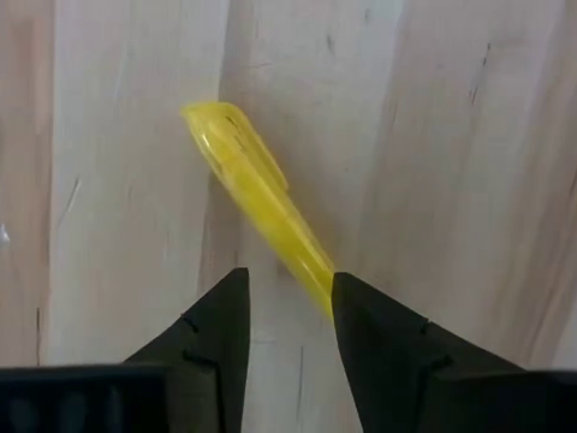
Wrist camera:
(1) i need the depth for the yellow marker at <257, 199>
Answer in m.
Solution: 0.107 metres.
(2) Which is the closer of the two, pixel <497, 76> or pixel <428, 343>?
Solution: Pixel <428, 343>.
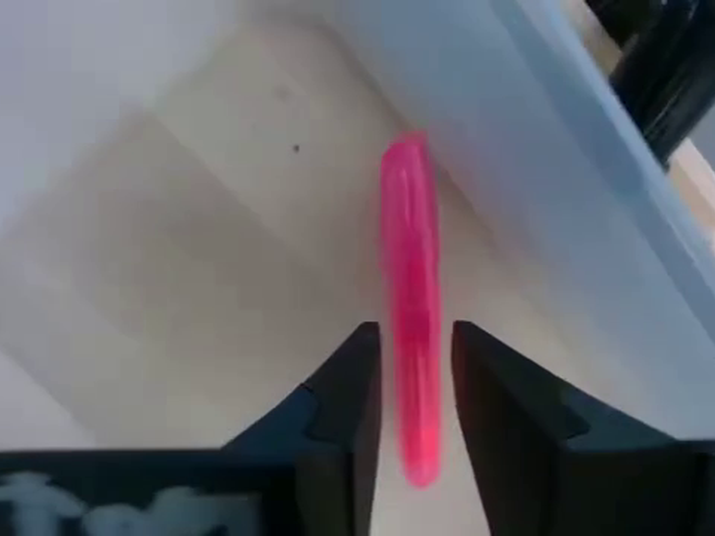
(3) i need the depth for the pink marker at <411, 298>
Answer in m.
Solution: 0.121 metres.
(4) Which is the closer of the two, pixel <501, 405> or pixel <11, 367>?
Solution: Pixel <501, 405>.
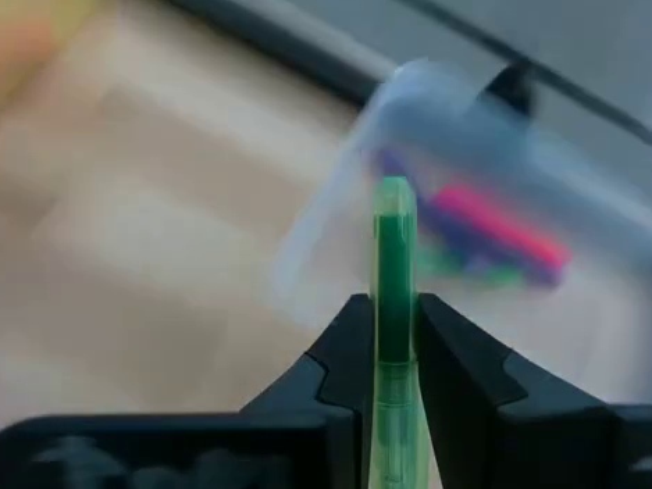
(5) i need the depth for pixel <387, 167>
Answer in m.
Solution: 0.254 metres.
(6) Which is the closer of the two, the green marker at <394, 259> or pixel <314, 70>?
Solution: The green marker at <394, 259>.
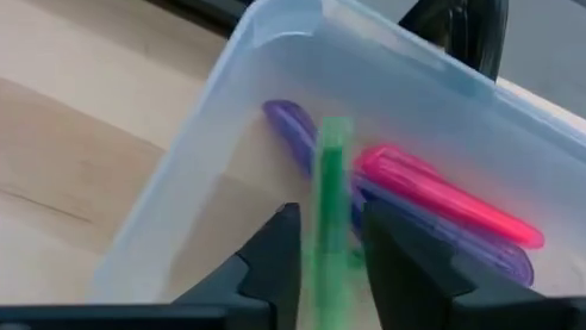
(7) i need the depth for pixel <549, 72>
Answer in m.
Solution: 1.221 metres.
